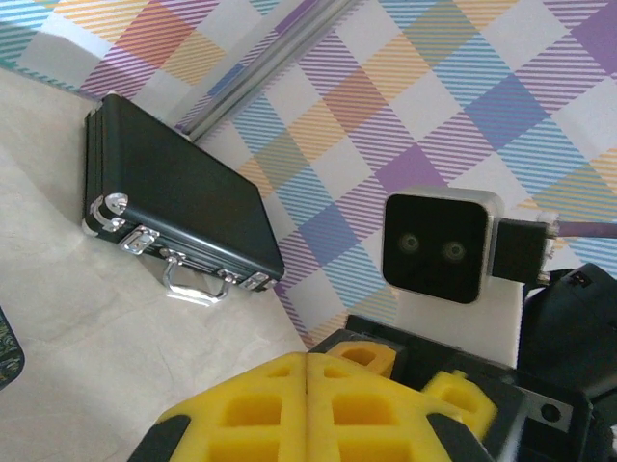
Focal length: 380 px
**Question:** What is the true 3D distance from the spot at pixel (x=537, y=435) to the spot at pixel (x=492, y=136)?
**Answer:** Around 0.560 m, point to point.

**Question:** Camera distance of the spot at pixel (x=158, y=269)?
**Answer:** 0.460 m.

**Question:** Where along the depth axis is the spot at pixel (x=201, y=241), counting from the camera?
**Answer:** Estimated at 0.458 m.

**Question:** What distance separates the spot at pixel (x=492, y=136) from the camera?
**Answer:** The depth is 0.598 m.

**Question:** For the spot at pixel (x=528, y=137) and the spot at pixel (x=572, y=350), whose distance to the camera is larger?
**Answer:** The spot at pixel (x=528, y=137), it's more distant.

